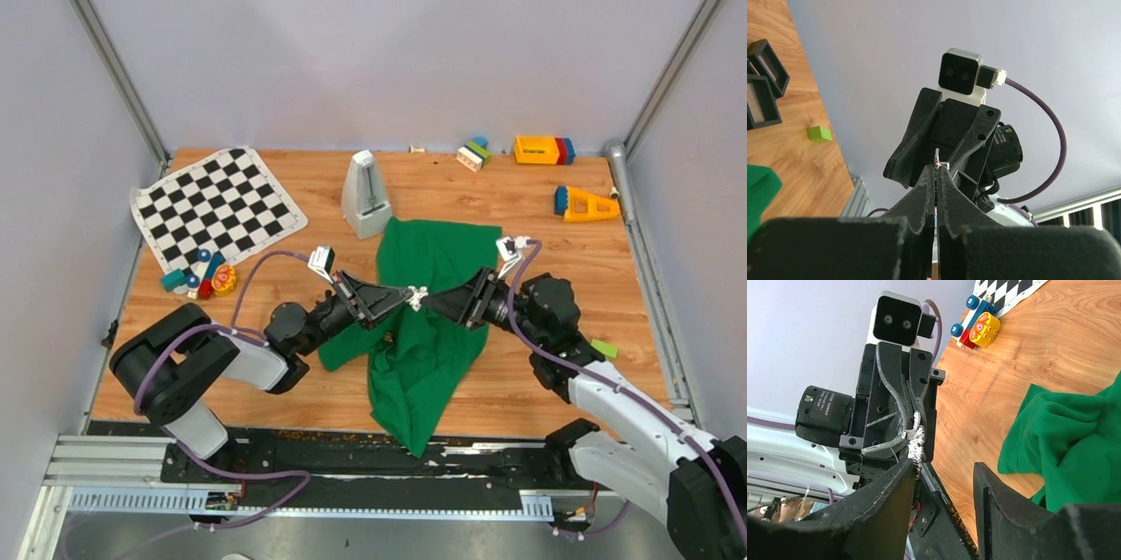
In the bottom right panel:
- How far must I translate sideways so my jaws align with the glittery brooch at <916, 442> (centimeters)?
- Left by 1.5cm
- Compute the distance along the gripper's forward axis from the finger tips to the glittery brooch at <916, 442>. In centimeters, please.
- 0.8cm
